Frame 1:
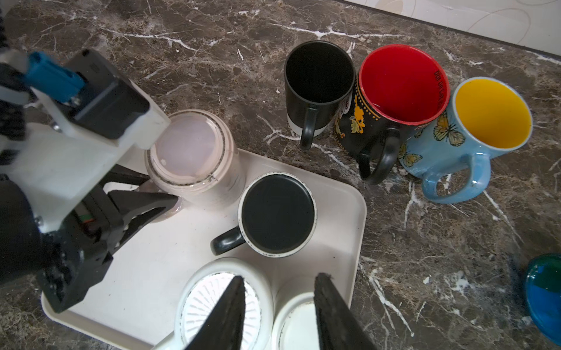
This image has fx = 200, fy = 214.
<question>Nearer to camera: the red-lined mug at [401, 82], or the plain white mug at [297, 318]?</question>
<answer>plain white mug</answer>
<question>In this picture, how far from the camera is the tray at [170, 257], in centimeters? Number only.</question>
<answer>27.0</answer>
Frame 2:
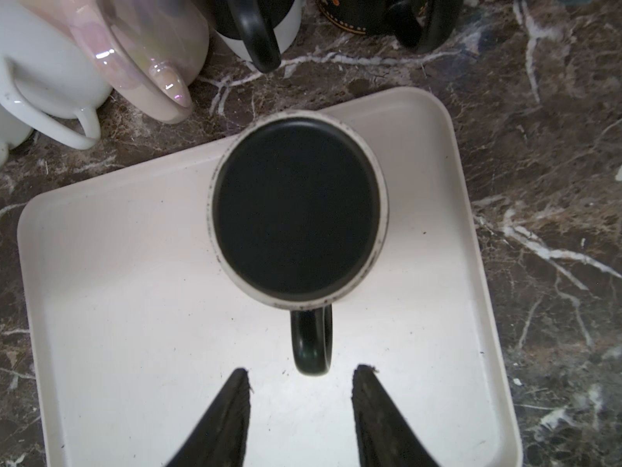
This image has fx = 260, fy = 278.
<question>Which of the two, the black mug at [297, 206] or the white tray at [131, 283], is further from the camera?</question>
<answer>white tray</answer>
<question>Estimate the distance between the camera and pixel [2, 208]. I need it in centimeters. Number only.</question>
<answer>25.3</answer>
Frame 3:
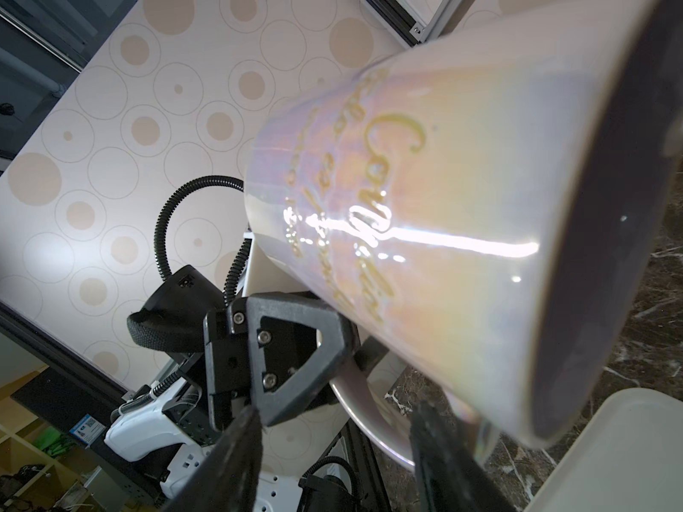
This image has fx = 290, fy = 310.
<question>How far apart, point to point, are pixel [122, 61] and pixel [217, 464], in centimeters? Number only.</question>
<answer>82.1</answer>
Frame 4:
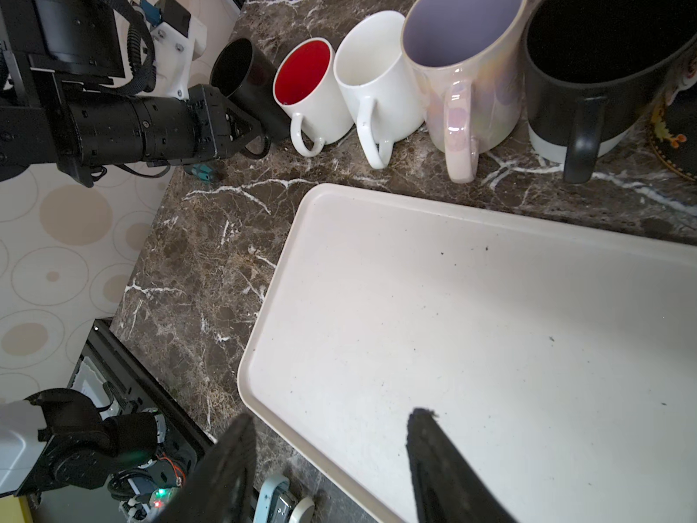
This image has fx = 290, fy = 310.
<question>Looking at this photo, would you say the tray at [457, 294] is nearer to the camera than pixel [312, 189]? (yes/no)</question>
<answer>yes</answer>
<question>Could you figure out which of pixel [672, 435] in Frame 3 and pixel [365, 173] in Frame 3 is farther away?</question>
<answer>pixel [672, 435] in Frame 3</answer>
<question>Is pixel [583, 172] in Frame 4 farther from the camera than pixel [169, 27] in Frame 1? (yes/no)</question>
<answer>no</answer>
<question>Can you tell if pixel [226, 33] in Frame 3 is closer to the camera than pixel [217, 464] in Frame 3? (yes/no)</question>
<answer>no</answer>
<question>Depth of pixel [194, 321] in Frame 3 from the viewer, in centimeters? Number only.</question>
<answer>22.3</answer>
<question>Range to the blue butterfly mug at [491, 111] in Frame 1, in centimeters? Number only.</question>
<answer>23.9</answer>
